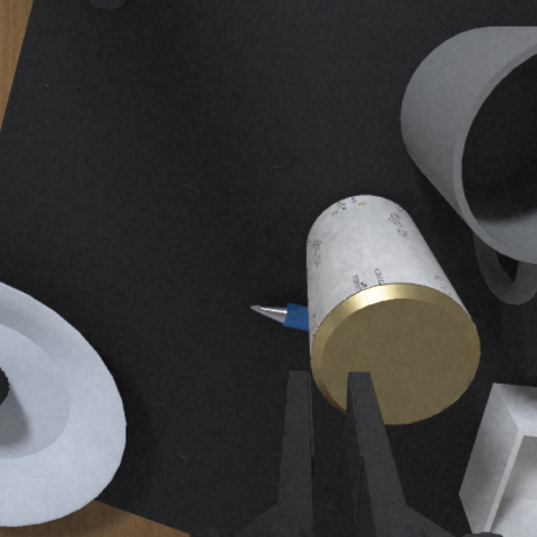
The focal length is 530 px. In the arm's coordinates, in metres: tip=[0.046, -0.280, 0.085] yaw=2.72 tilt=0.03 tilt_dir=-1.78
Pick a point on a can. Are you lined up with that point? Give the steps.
Can: pixel (385, 312)
Where the gripper would land: (312, 214)
Error right in the image ≈ 0.024 m
Error up in the image ≈ 0.003 m
Image right, in the arm's axes = (cos(yaw), sin(yaw)) = (cos(2.72), sin(2.72)) = (-0.912, 0.409)
Image up, in the arm's axes = (-sin(yaw), cos(yaw)) = (-0.409, -0.912)
Move = error right × image right + error up × image up = 0.024 × (-0.912, 0.409) + 0.003 × (-0.409, -0.912) = (-0.023, 0.007) m
New position = tip + move = (0.046, -0.280) + (-0.023, 0.007) = (0.023, -0.273) m
Length of the move = √((-0.023)² + 0.007²) = 0.024 m
Lined up (within 0.02 m)? 0.024 ≥ 0.02, so no
